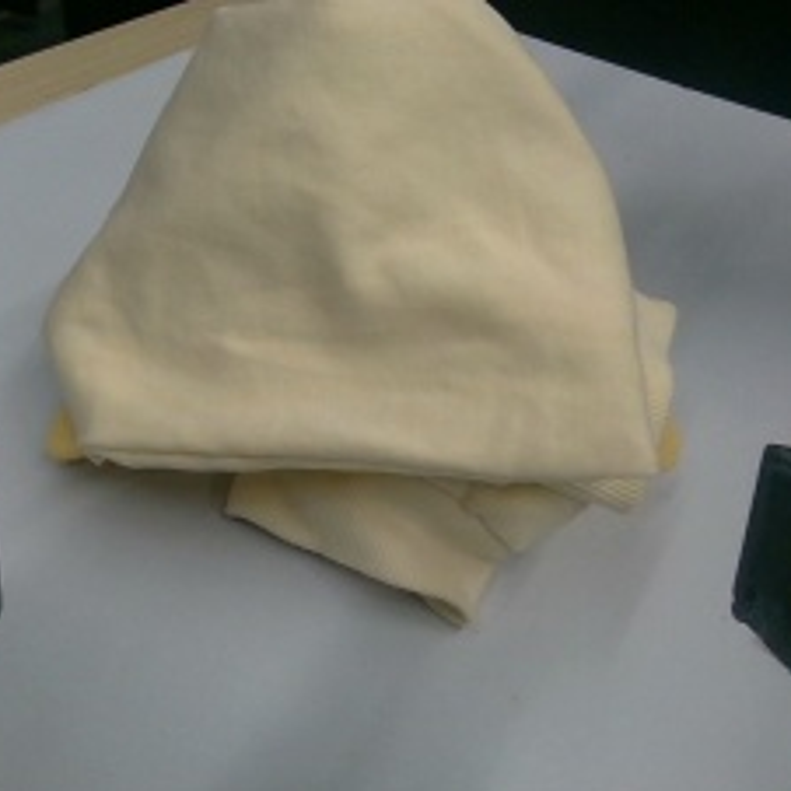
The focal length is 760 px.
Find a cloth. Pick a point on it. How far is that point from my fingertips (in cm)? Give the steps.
Where the fingertips would meet: at (362, 470), depth ≈ 11.4 cm
Cloth: at (379, 295), depth ≈ 19.2 cm
Forward = object depth − fingertip depth = 19.2 − 11.4 = 7.8 cm
Right of the fingertips ≈ 1.1 cm
Down from the fingertips ≈ -3.9 cm
Straight-line distance = √(forward² + right² + down²) = √(7.8² + 1.1² + (-3.9)²) = 8.8 cm
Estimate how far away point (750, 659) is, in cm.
21.4
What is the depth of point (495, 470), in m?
0.180
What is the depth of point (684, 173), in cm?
40.7
